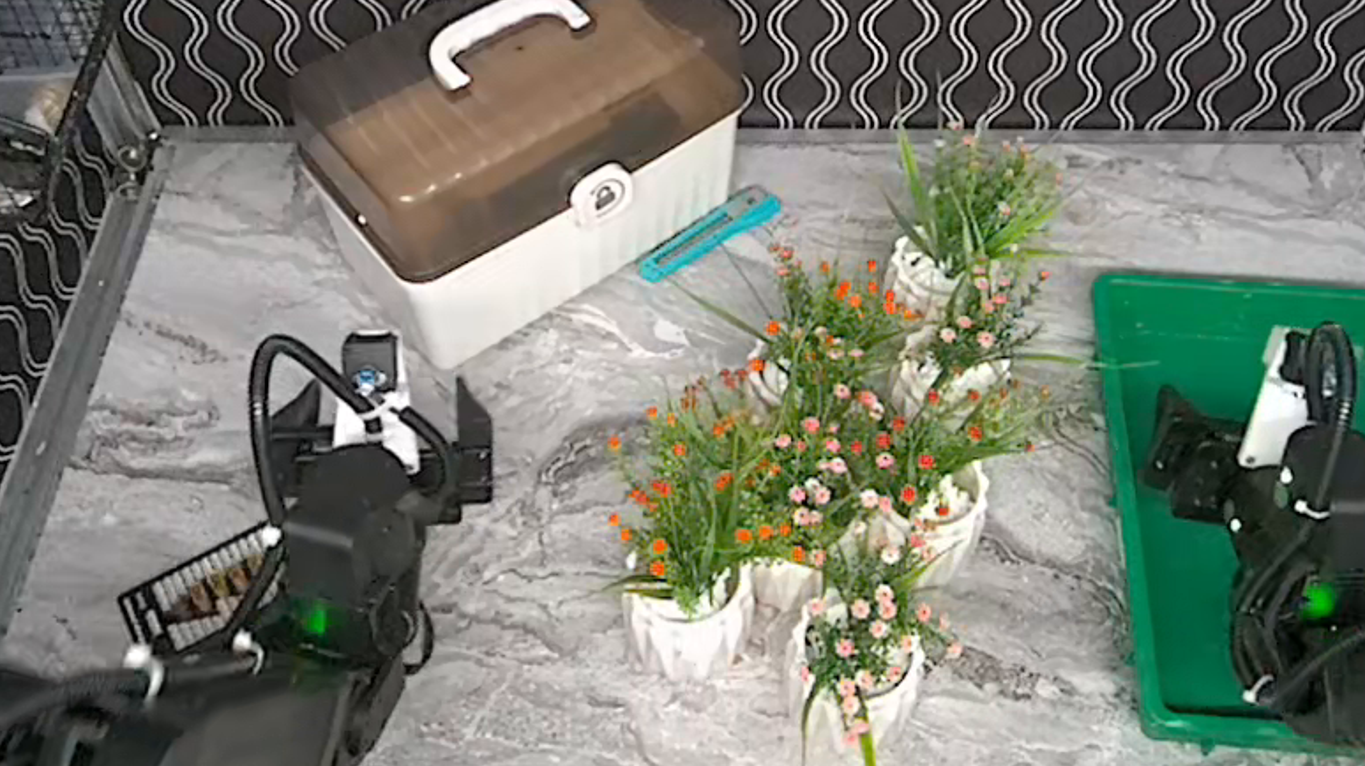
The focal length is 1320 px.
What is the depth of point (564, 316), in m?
1.09
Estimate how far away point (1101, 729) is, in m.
0.89
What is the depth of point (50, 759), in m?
0.50
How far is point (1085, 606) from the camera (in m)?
0.94
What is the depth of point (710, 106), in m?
1.09
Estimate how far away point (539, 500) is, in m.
0.99
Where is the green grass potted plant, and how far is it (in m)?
(979, 196), 1.020 m
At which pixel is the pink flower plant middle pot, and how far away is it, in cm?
(989, 316), 92.4 cm
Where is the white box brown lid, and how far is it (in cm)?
(474, 159), 92.2 cm
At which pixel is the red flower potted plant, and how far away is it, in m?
(836, 320), 0.915 m
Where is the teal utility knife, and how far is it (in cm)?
(747, 212), 115.4 cm
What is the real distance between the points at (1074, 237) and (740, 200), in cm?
29.4
